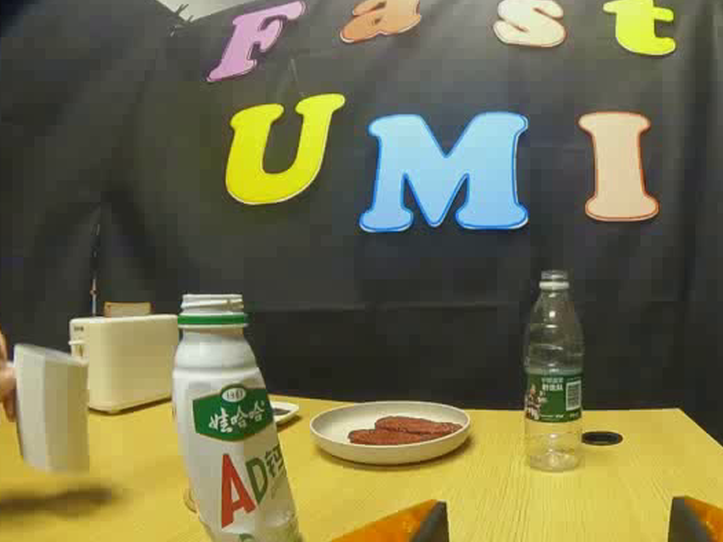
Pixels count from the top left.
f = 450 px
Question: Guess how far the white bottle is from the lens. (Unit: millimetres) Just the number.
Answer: 210

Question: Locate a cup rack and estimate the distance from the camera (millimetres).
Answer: Not visible.

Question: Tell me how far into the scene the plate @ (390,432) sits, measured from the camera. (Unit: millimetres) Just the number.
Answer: 522

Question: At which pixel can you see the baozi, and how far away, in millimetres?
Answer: Not in this picture.

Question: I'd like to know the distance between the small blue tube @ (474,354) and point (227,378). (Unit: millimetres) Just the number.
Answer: Small blue tube not found.

